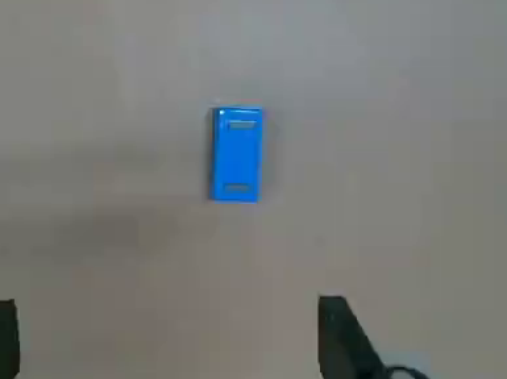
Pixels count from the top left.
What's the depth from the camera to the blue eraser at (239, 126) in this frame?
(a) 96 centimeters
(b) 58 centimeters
b
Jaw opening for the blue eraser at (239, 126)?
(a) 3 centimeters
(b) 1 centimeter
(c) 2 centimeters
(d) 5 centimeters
d
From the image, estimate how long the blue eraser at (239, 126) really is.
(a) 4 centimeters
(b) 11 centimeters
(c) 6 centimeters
b
